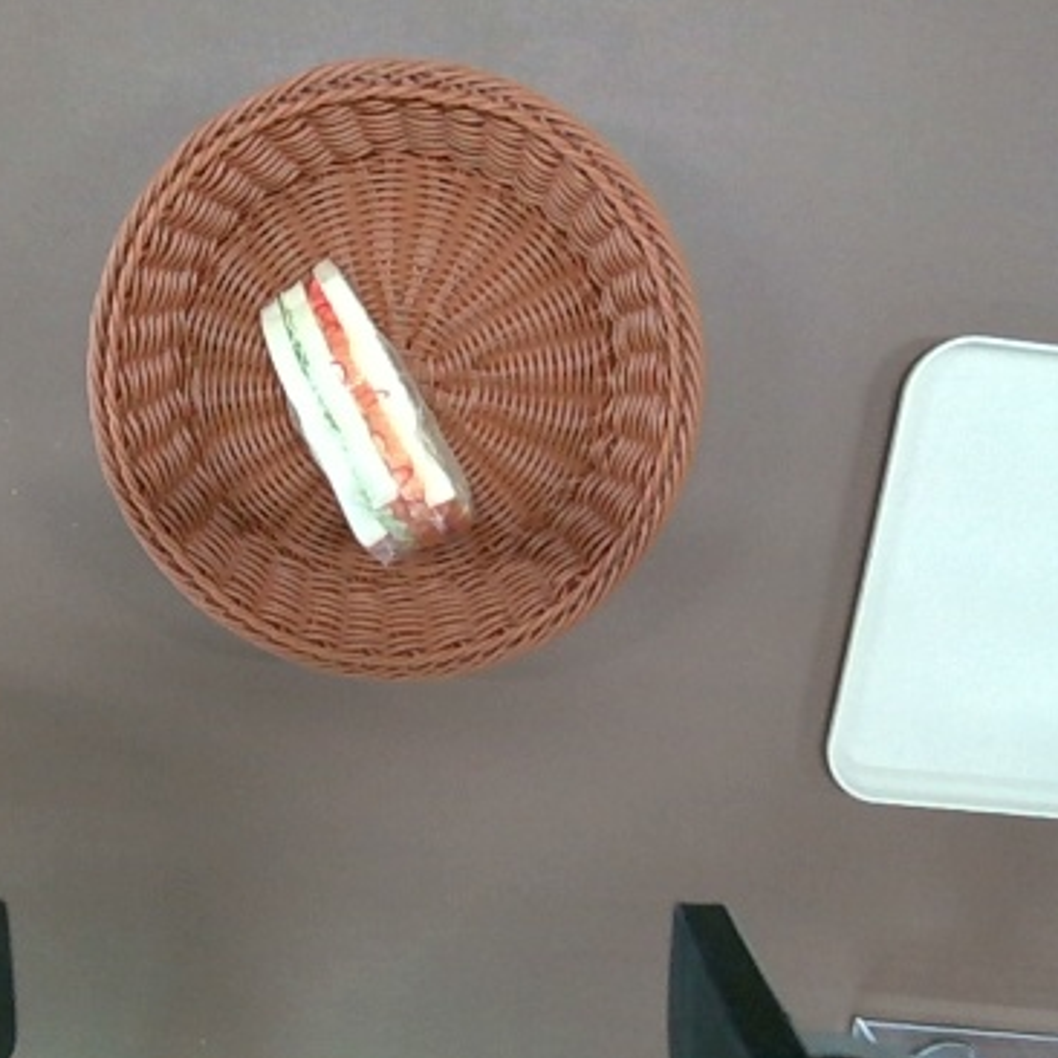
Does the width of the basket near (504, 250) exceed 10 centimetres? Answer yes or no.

yes

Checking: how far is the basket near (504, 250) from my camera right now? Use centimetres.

approx. 55.8 centimetres

